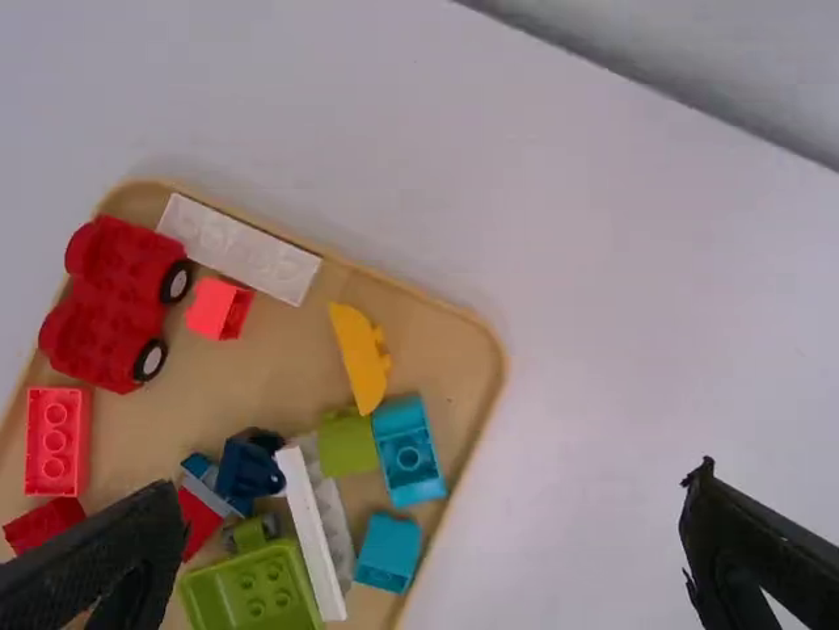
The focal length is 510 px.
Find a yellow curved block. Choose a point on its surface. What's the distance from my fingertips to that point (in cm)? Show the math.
Where the fingertips would meet: pixel (433, 505), depth ≈ 9.5 cm
Yellow curved block: pixel (361, 356), depth ≈ 28.5 cm
Forward = object depth − fingertip depth = 28.5 − 9.5 = 19.0 cm
Right of the fingertips ≈ -3.9 cm
Down from the fingertips ≈ -1.4 cm
Straight-line distance = √(forward² + right² + down²) = √(19.0² + (-3.9)² + (-1.4)²) = 19.4 cm
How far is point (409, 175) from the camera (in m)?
0.320
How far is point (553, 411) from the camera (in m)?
0.321
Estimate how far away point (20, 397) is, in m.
0.305
